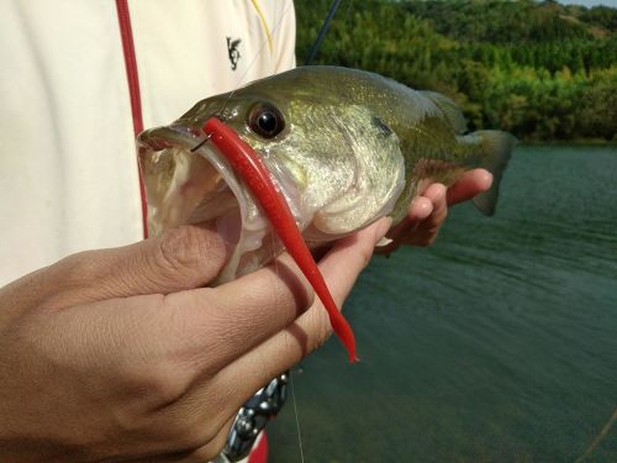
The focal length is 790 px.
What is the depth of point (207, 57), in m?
0.512
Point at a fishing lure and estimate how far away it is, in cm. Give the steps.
Position in the image: (278, 219)
Opposite edges: (214, 117), (357, 359)
Size in the image = √((357 − 214)² + (359 − 117)²) = 281 px
True size ≈ 11.9 cm
Depth = focal length × true size / size in the image = 790 × 11.9 / 281 = 33.5 cm
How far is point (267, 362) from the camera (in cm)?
36.9
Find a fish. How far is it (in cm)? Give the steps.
Position in the image: (311, 158)
Opposite edges: (144, 180), (511, 136)
Size in the image = √((511 − 144)² + (180 − 136)²) = 370 px
True size ≈ 18.8 cm
Depth = focal length × true size / size in the image = 790 × 18.8 / 370 = 40.1 cm
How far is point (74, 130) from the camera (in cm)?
44.3
